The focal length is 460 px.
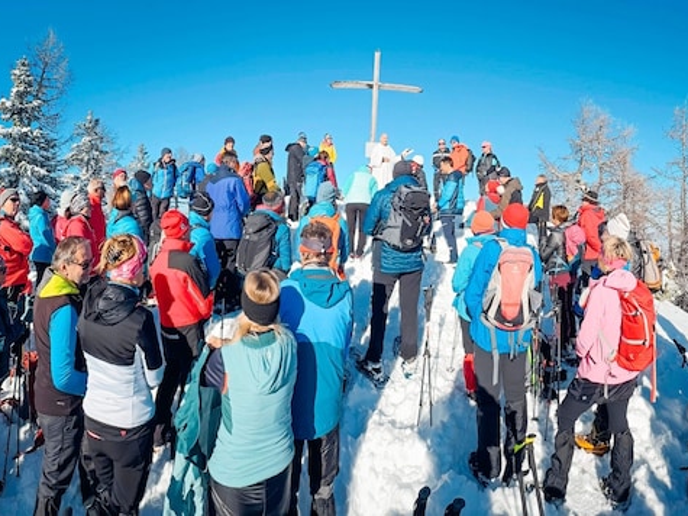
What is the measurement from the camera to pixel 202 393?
3043 mm

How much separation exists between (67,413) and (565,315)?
673cm

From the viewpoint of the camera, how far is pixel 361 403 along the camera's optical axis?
5.94 meters

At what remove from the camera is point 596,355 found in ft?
13.5

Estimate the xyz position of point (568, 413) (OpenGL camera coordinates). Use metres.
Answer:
(2.19, -1.52, -4.27)

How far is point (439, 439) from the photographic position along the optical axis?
17.6 feet

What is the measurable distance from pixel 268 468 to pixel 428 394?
351 cm

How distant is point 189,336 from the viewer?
4.99m

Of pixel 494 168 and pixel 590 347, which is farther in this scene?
pixel 494 168

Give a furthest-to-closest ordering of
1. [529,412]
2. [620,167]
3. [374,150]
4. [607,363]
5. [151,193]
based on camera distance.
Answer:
[620,167] → [374,150] → [151,193] → [529,412] → [607,363]

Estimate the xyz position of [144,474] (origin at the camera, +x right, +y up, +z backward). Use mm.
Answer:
(-1576, -1724, -3812)

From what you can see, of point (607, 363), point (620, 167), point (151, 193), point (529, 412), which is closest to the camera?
point (607, 363)

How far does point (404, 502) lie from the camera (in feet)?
14.9

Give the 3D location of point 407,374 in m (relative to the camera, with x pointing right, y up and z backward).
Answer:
(0.92, -1.66, -6.46)

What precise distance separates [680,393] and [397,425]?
4.14m

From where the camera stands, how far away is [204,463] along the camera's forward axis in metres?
3.21

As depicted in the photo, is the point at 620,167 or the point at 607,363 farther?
the point at 620,167

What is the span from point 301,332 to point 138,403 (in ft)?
4.29

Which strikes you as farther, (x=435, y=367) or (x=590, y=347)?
(x=435, y=367)

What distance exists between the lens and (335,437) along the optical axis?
3.79 m

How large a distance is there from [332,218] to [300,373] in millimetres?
3068

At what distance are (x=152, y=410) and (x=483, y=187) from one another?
1279 centimetres

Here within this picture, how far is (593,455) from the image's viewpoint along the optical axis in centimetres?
507
